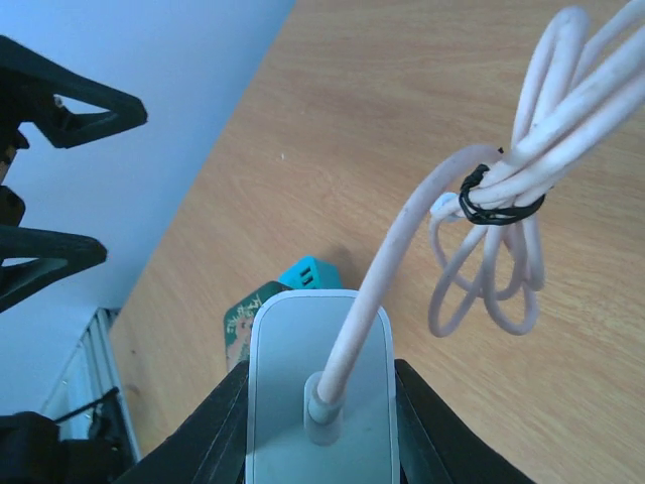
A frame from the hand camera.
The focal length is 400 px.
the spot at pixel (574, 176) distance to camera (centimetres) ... 24.8
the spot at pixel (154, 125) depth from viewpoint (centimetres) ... 64.6
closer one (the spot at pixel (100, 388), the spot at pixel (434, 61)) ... spot at pixel (434, 61)
